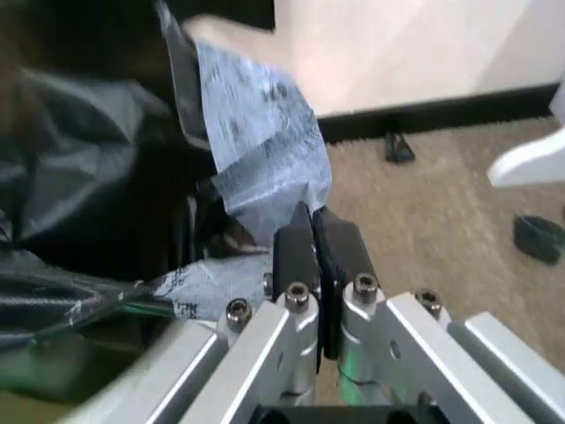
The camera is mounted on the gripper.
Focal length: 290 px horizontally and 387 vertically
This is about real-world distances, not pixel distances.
[request] how far point [421, 101] from point [403, 83]
[reply] About 5 cm.
[request] I need the actual distance from point [409, 76] to point [497, 260], not the on-screen one.
[reply] About 26 cm.
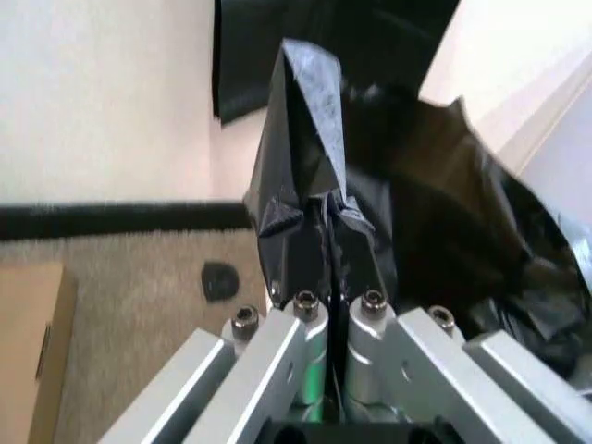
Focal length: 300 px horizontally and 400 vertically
[request] how far point [92, 53] from point [44, 354]
[reply] About 26 cm.
[request] I need the actual distance from point [238, 68] to point [12, 208], not the on-screen one.
[reply] About 36 cm.
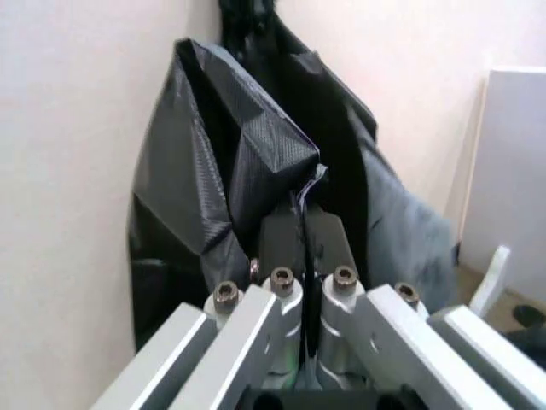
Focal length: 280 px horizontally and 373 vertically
[request] how far point [263, 147] from point [529, 249]
[reply] About 82 cm.
[request] I need the actual distance from point [223, 213] to point [77, 368], not the on-screen one.
[reply] About 26 cm.
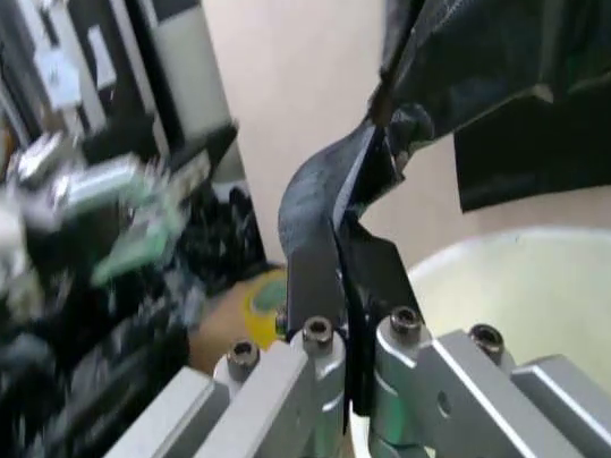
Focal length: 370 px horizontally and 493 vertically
[request] how far point [605, 251] from point [229, 246]
[reply] About 83 cm.
[request] I need the actual distance from point [24, 0] to point [512, 213], not the on-screen one.
[reply] About 108 cm.
